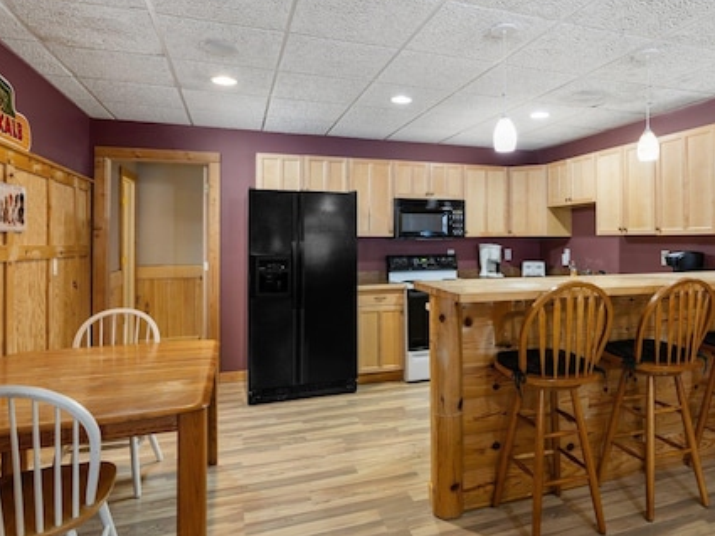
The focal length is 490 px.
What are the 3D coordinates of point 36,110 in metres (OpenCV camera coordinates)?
(-2.03, -1.03, 3.48)

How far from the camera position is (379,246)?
5269 mm

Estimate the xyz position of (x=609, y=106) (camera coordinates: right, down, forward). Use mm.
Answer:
(2030, -1299, 3682)

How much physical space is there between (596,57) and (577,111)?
1209 mm

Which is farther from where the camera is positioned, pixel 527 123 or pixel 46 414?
pixel 527 123

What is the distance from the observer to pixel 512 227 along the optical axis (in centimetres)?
528

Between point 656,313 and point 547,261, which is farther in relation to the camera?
point 547,261

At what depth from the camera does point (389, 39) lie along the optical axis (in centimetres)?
262

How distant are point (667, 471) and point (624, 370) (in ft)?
2.70

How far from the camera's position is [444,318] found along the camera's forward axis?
239cm

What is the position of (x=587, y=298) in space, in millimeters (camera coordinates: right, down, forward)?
(1037, 135, 2094)

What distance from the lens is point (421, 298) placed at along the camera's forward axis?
4680mm

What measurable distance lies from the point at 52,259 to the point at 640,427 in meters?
3.91

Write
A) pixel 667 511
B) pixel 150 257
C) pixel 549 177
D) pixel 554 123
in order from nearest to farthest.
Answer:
pixel 667 511 < pixel 554 123 < pixel 549 177 < pixel 150 257

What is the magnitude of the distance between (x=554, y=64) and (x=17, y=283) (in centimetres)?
338

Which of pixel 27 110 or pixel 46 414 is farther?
pixel 27 110

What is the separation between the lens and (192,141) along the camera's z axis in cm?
484

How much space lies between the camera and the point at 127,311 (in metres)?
3.21

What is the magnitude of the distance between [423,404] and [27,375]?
267cm

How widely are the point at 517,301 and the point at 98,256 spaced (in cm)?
380

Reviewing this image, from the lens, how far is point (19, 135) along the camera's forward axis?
3.15 metres

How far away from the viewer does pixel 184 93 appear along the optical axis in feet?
12.4

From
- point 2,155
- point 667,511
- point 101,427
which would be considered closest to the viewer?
point 101,427
